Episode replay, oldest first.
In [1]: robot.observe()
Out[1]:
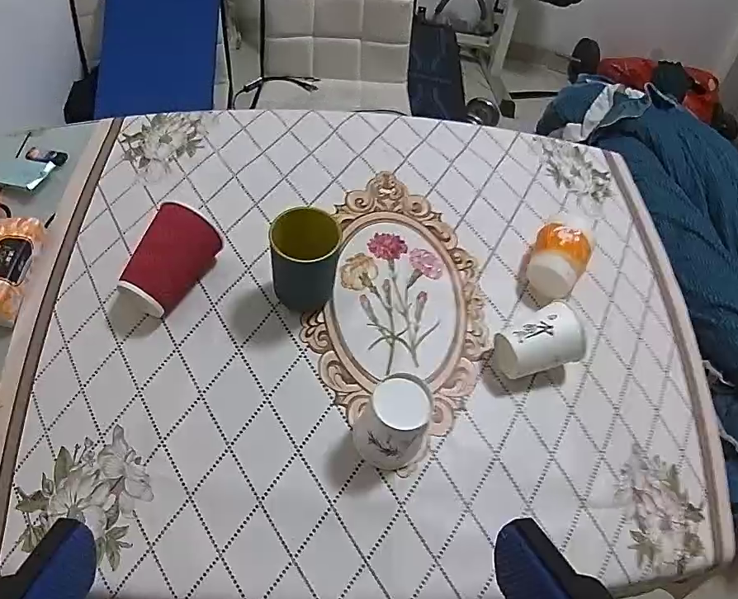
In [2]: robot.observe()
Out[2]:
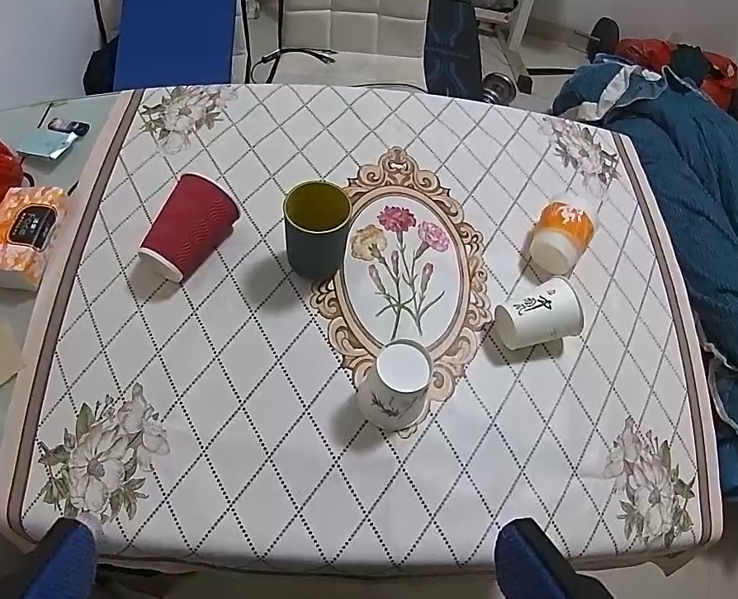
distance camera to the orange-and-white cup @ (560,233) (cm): 60
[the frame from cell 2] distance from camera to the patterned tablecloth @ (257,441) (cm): 49
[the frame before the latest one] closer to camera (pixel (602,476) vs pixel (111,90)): pixel (602,476)
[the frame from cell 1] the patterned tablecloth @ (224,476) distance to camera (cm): 45
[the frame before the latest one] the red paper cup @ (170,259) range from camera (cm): 50
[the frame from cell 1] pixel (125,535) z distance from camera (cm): 40
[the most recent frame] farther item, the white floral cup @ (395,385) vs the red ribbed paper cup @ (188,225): red ribbed paper cup
